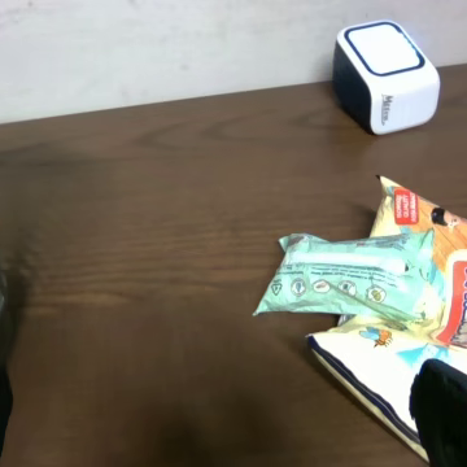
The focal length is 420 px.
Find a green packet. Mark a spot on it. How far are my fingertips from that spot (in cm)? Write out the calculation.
Where the fingertips would meet: at (203, 383), depth ≈ 9.5 cm
Green packet: at (358, 276), depth ≈ 28.4 cm
Ahead = object depth - fingertip depth = 28.4 - 9.5 = 18.9 cm
Right of the fingertips ≈ 10.3 cm
Down from the fingertips ≈ -0.5 cm
Straight-line distance = √(ahead² + right² + down²) = √(18.9² + 10.3² + (-0.5)²) = 21.5 cm
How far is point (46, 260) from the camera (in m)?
0.392
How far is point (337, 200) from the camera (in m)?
0.415
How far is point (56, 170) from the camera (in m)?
0.498
